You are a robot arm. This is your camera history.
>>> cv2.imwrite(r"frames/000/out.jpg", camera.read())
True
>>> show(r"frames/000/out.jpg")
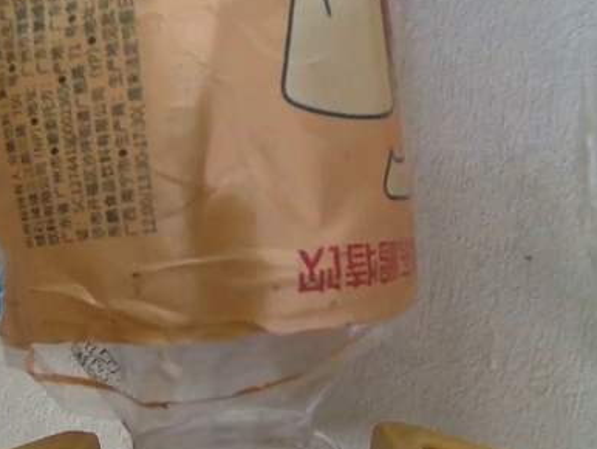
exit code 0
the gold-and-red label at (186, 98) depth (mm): 57
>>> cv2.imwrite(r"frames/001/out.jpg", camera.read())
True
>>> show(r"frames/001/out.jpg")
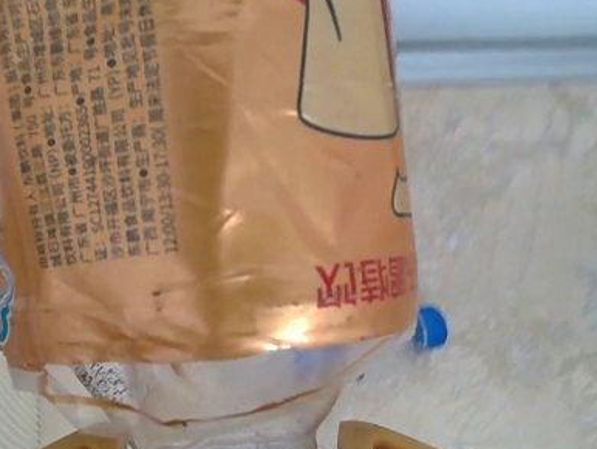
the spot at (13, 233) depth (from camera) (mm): 67
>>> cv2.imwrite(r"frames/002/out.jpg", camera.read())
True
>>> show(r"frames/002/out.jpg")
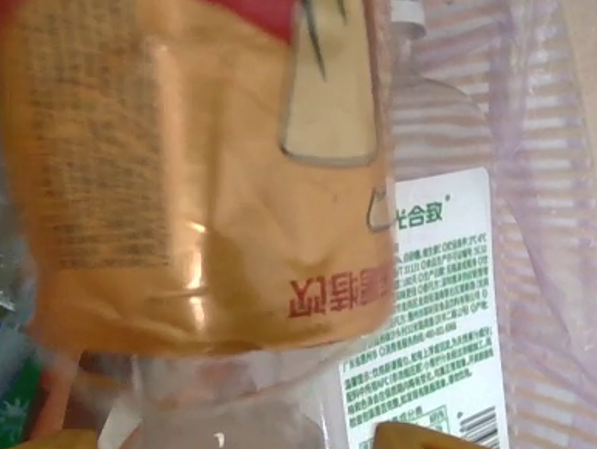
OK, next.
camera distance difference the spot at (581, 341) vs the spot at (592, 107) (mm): 33
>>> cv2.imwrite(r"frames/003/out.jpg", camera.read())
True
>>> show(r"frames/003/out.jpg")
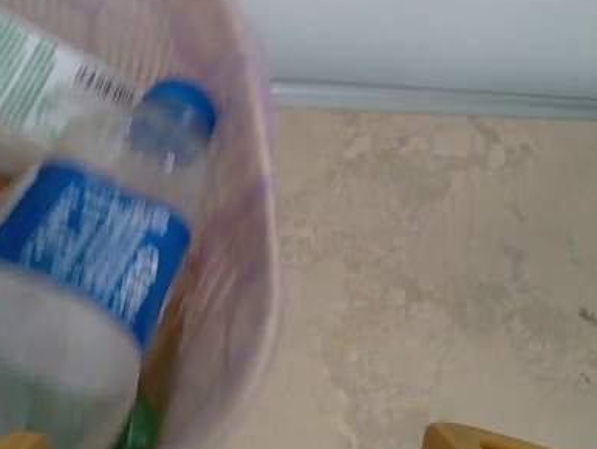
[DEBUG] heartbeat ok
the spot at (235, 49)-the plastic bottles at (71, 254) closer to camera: plastic bottles at (71, 254)
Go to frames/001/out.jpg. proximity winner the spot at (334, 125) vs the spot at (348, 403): spot at (334, 125)
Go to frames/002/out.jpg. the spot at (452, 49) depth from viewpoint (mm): 148
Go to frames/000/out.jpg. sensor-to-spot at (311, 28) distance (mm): 61
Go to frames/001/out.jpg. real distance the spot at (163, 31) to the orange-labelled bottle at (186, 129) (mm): 10
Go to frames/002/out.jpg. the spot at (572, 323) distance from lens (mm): 172
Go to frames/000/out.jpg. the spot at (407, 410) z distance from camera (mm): 107
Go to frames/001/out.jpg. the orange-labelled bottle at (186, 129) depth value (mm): 62
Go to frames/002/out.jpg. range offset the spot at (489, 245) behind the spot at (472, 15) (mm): 38
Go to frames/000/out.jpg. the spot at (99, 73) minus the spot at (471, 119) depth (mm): -47
